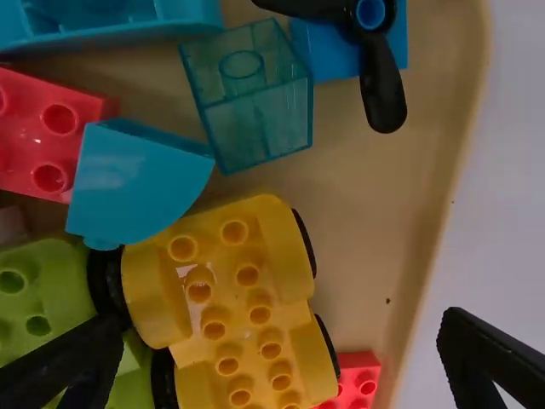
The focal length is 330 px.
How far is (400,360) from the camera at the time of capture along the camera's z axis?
0.168m

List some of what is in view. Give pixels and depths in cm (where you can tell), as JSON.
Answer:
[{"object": "blue rounded block", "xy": [135, 183], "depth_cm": 9.1}, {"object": "clear teal block", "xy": [263, 129]}, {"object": "red studded block", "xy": [55, 135], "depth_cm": 9.2}, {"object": "black propeller", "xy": [382, 86], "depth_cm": 9.8}]

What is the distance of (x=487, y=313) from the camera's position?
0.178 meters

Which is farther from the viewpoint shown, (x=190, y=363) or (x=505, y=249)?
(x=505, y=249)

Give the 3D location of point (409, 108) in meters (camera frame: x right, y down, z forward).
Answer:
(0.052, -0.040, 0.134)

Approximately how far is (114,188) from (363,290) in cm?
11.4

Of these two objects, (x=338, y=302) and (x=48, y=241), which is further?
(x=338, y=302)

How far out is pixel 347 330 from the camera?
0.159m

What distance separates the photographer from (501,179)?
0.154 meters

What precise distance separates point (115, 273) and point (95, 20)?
0.074m

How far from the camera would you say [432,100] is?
13.5 cm

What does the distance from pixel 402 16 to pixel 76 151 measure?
10.4 cm

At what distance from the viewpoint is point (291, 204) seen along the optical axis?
135 mm

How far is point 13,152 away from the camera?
91 mm

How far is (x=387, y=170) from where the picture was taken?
5.50 inches

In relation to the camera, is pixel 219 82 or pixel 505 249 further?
pixel 505 249

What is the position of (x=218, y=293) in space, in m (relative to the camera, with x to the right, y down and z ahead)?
(-0.021, 0.030, 0.115)

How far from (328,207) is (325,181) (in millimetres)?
11
